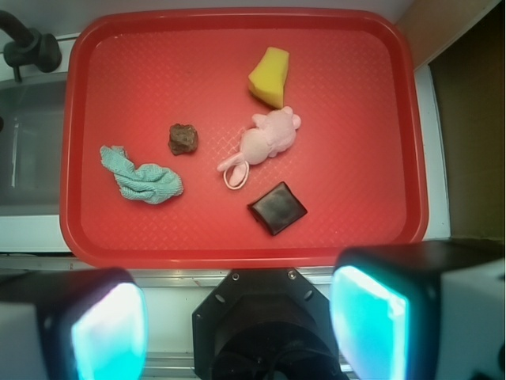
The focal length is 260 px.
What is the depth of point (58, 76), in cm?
30.7
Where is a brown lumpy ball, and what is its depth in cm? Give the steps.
Position in the image: (183, 138)
Endpoints: (169, 139), (198, 139)
Size in the image = 198 − 169 = 29 px
Physical size ≈ 2.9 cm
Depth = focal length × physical size ÷ size in the image = 260 × 2.9 ÷ 29 = 26.0 cm
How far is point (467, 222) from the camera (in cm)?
27.4
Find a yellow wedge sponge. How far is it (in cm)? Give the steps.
Position in the image: (270, 77)
Endpoints: (264, 102), (271, 46)
Size in the image = √((271 − 264)² + (102 − 46)²) = 56 px
Physical size ≈ 5.9 cm
Depth = focal length × physical size ÷ size in the image = 260 × 5.9 ÷ 56 = 27.4 cm
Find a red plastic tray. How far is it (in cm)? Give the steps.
Position in the image: (236, 245)
Endpoints: (63, 143), (420, 133)
Size in the image = √((420 − 63)² + (143 − 133)²) = 357 px
Physical size ≈ 40.6 cm
Depth = focal length × physical size ÷ size in the image = 260 × 40.6 ÷ 357 = 29.6 cm
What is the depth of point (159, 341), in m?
0.28
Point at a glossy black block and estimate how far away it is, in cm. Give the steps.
Position in the image: (277, 207)
Endpoints: (259, 222), (294, 197)
Size in the image = √((294 − 259)² + (222 − 197)²) = 43 px
Physical size ≈ 4.5 cm
Depth = focal length × physical size ÷ size in the image = 260 × 4.5 ÷ 43 = 27.2 cm
